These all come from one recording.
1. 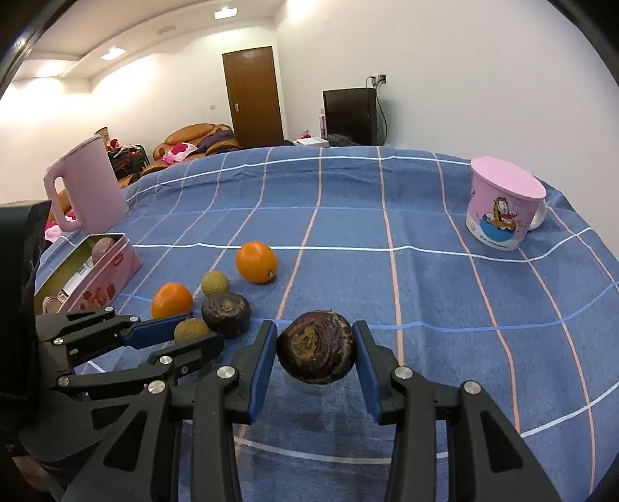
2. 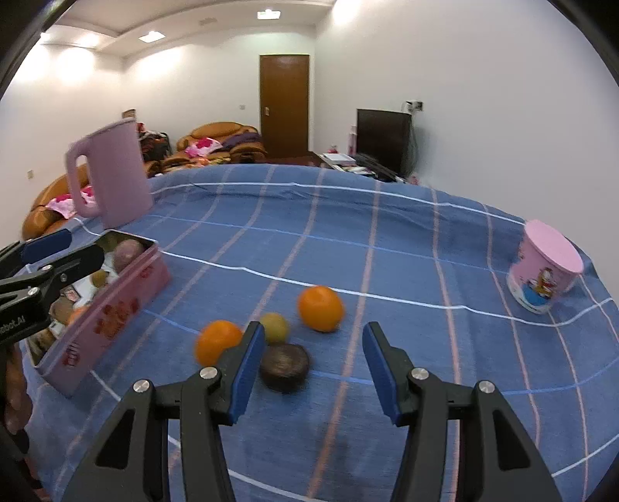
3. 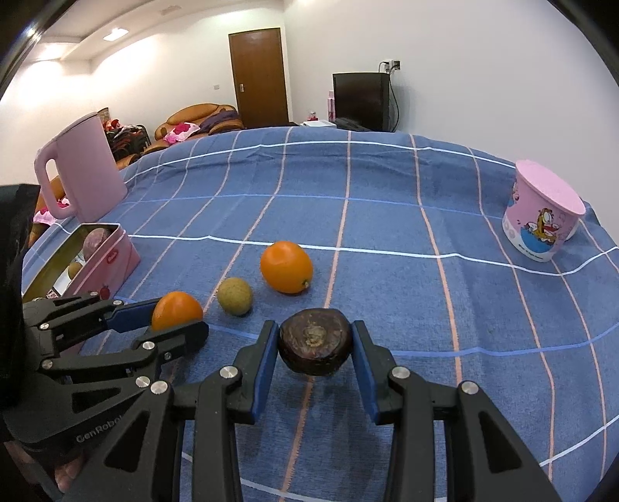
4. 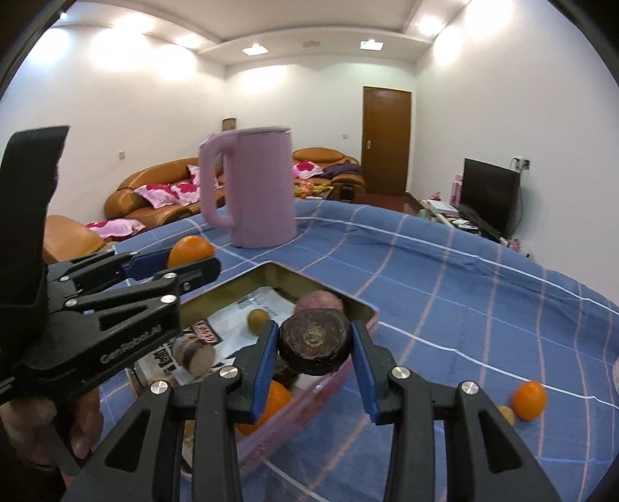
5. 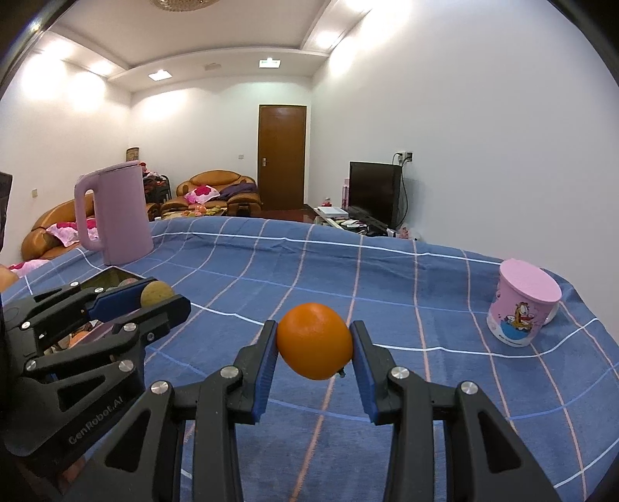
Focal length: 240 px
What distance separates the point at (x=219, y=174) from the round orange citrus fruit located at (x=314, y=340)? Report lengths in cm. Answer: My estimate is 418cm.
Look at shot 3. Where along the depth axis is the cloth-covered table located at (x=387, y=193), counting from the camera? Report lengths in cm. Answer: I'd estimate 27cm.
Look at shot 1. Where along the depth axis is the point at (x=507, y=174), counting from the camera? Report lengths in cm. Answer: Around 19cm.
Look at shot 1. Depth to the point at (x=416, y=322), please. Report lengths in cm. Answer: 15cm, roughly.
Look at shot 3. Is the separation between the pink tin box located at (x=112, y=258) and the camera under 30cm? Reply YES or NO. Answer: YES.
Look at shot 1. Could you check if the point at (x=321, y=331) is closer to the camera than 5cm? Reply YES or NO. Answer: NO.
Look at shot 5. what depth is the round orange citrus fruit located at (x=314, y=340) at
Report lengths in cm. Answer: Approximately 10cm.
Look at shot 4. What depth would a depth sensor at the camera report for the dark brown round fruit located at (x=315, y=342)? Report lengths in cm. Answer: That's 10cm.
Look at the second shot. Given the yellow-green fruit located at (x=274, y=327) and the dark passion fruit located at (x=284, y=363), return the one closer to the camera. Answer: The dark passion fruit, I think.
